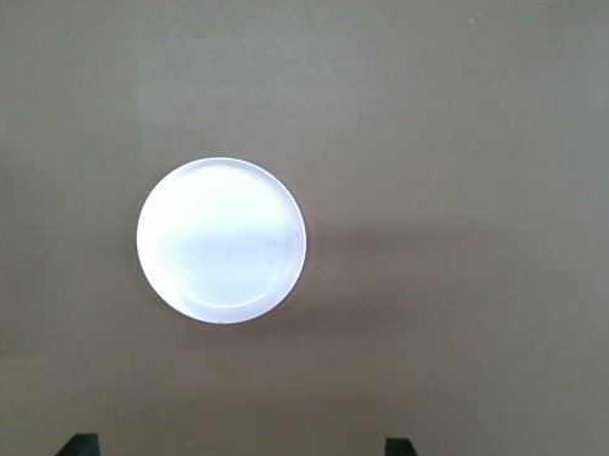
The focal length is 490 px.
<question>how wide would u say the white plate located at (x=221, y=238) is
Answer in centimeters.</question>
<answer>Looks like 18.4 centimeters.</answer>
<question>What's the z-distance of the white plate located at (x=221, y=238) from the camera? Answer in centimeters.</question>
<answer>Looks like 54.8 centimeters.</answer>
